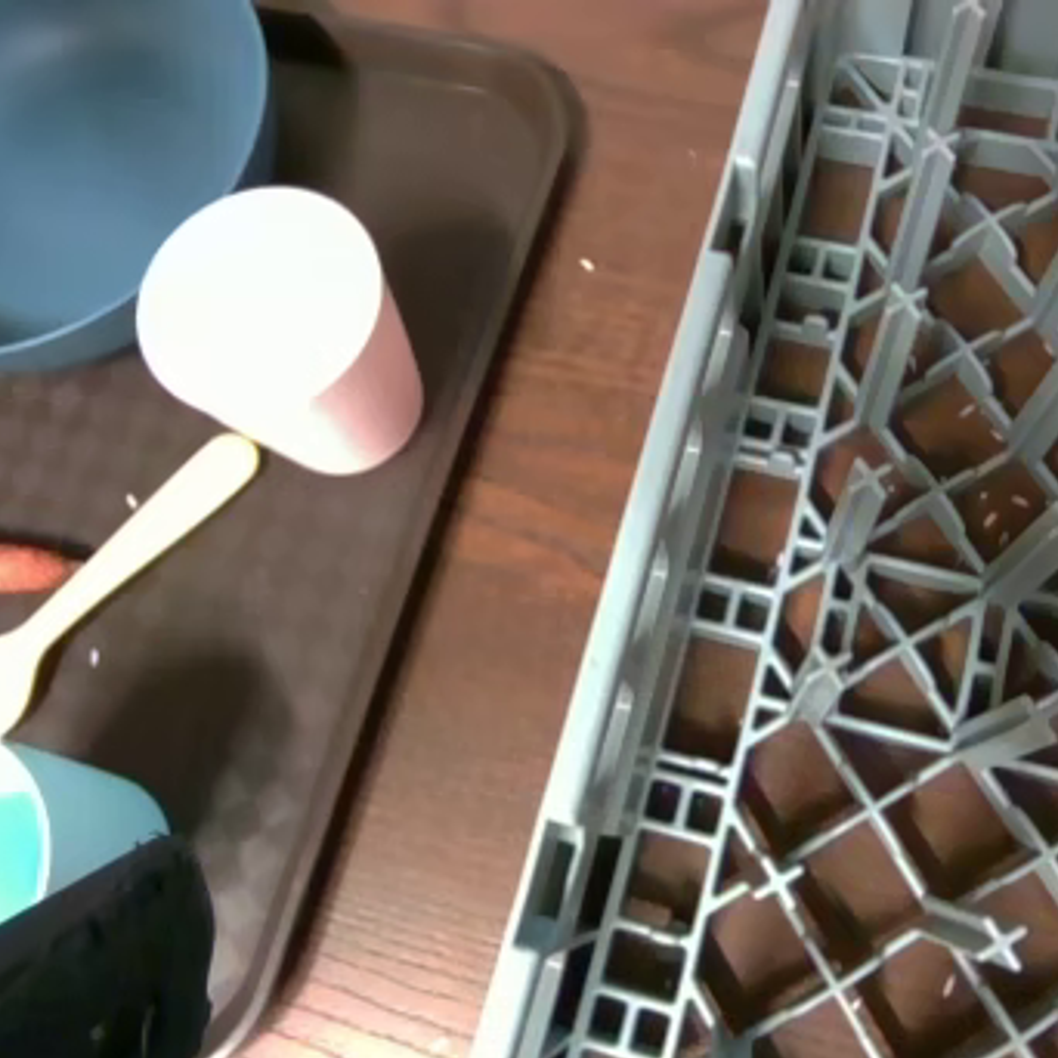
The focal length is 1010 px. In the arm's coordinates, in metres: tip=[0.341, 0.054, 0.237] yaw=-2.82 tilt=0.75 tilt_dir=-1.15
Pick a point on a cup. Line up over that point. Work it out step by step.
Cup: pixel (267, 320)
Where the gripper would land: (713, 895)
Offset right in the image ~ -0.132 m
Offset up in the image ~ 0.166 m
Image right, in the arm's axes = (cos(yaw), sin(yaw)) = (cos(-2.82), sin(-2.82)) = (-0.949, -0.316)
Image up, in the arm's axes = (-sin(yaw), cos(yaw)) = (0.316, -0.949)
Move = offset right * image right + offset up * image up = -0.132 * (-0.949, -0.316) + 0.166 * (0.316, -0.949) = (0.178, -0.116) m
New position = tip + move = (0.341, 0.054) + (0.178, -0.116) = (0.519, -0.062) m
Distance to move = sqrt(0.178**2 + (-0.116)**2) = 0.212 m
Lined up before moving (within 0.02 m)? 0.212 >= 0.02, so no
